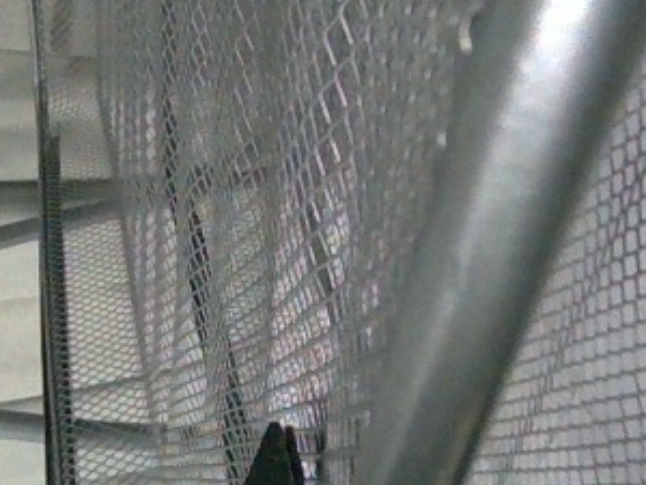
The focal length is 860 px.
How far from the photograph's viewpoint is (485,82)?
69 millimetres

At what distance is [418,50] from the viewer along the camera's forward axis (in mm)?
83

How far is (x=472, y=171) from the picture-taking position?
0.070 meters

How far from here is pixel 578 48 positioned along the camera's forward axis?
0.067 metres

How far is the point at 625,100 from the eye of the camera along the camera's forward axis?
0.071 meters

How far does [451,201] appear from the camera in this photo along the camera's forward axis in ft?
0.233

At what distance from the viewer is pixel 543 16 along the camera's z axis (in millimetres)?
66

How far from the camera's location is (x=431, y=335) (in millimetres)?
73

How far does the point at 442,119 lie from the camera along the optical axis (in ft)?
0.237

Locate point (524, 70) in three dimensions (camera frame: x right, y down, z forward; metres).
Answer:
(0.015, -0.013, 0.068)

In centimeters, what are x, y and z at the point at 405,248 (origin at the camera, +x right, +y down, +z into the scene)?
(0.7, 0.1, 7.5)
